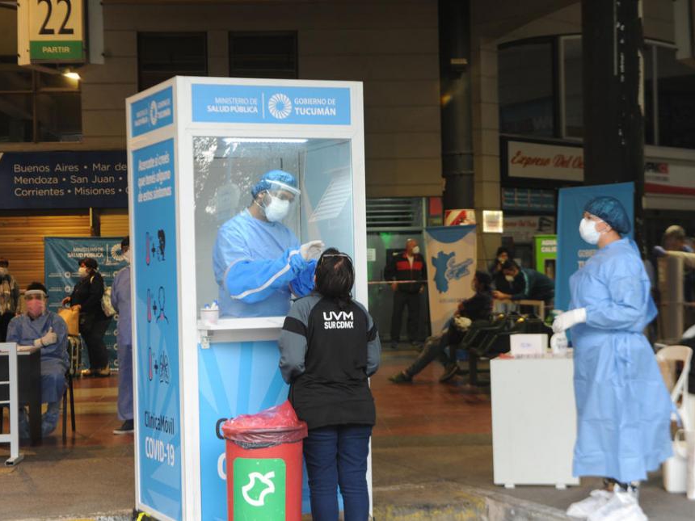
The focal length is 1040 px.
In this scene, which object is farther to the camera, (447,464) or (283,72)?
(283,72)

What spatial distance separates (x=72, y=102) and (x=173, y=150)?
12.6m

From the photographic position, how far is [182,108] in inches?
220

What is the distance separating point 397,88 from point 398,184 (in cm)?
163

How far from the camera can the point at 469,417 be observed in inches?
389

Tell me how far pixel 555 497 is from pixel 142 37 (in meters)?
13.1

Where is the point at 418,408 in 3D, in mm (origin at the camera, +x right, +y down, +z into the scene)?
(717, 1499, 10513)

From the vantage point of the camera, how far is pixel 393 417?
9.94m

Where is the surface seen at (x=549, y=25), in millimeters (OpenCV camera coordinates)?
(3900, -4548, 20050)

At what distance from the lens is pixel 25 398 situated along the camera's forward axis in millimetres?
8391

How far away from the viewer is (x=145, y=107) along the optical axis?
6023mm

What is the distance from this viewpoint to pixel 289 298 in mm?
6036

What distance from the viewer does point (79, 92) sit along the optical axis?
17561 mm

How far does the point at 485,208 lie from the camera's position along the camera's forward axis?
1820 cm

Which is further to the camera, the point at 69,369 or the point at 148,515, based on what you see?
the point at 69,369

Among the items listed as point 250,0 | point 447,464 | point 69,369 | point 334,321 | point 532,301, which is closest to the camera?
point 334,321

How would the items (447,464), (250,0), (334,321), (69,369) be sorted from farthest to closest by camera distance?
(250,0), (69,369), (447,464), (334,321)

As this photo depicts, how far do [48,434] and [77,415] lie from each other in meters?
1.29

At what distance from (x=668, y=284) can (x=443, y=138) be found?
6.05m

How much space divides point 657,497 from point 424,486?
147 cm

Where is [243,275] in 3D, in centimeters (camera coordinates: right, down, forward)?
(-58, 8, 580)

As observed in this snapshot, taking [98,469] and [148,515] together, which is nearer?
[148,515]

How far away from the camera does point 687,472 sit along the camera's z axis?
21.2 ft
